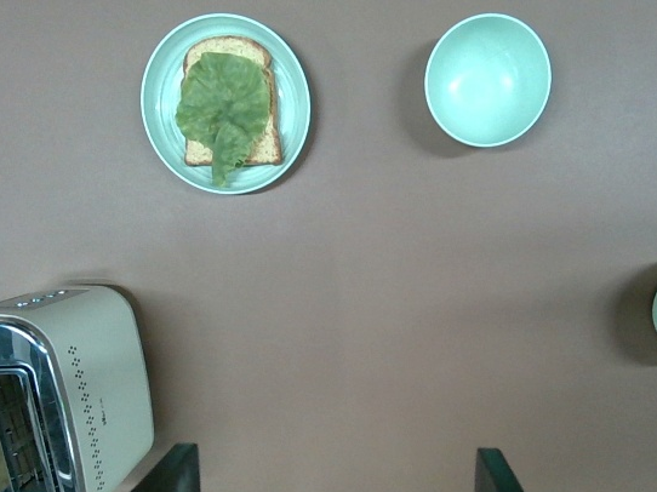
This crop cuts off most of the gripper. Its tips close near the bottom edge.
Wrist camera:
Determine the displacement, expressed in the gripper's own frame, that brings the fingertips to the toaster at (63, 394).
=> left 11.6 inches, down 2.5 inches and forward 11.8 inches
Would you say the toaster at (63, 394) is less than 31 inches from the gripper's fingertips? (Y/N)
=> Y
